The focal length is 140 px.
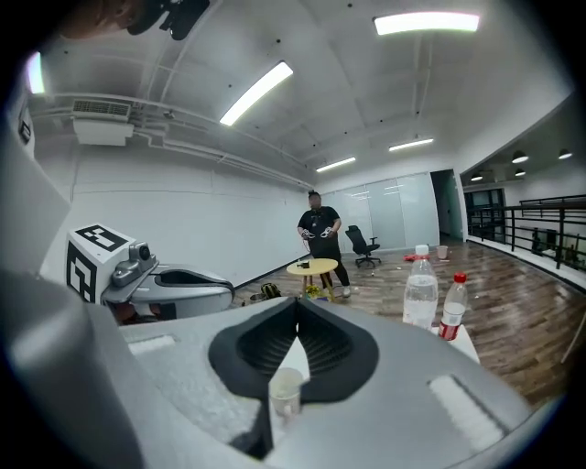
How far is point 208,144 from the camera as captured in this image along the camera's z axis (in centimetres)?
237.8

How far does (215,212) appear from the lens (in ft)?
8.874

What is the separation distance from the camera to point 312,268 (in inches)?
57.57

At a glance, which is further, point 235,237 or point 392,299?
point 235,237

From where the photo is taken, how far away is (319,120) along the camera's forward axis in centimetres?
296.1

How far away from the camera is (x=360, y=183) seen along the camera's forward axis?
4586 mm

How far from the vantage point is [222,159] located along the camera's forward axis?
238.5 cm

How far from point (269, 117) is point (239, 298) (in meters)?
3.962

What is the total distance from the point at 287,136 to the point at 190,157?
2.559 metres

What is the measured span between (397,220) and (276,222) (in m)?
4.010

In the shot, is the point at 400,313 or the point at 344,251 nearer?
the point at 400,313

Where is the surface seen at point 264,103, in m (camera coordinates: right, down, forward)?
(-0.669, -2.608, 2.188)

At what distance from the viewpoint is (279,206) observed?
4.426 m

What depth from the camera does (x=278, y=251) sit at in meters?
4.147

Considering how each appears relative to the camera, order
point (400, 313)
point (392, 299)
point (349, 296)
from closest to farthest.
point (400, 313) → point (392, 299) → point (349, 296)

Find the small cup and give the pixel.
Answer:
(286, 387)

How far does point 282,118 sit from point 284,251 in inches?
145.02

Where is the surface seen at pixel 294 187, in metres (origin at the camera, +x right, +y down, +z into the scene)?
(-0.102, -1.695, 5.225)
